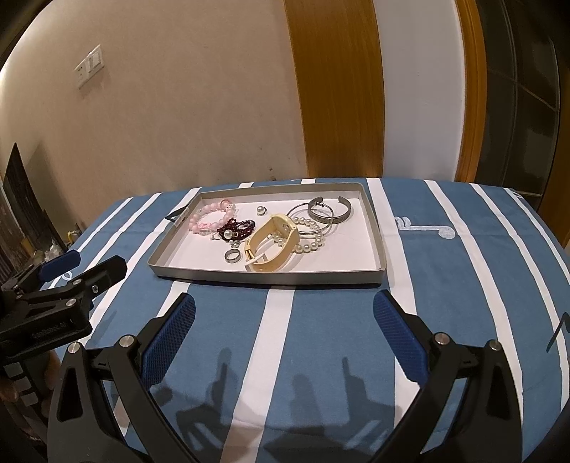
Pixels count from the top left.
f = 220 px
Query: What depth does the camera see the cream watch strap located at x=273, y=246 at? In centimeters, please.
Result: Around 29.4 centimeters
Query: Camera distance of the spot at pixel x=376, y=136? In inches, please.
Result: Around 14.9 inches
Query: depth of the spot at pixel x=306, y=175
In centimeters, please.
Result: Around 48.0 centimeters
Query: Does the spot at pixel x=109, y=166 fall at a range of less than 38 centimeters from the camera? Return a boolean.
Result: False
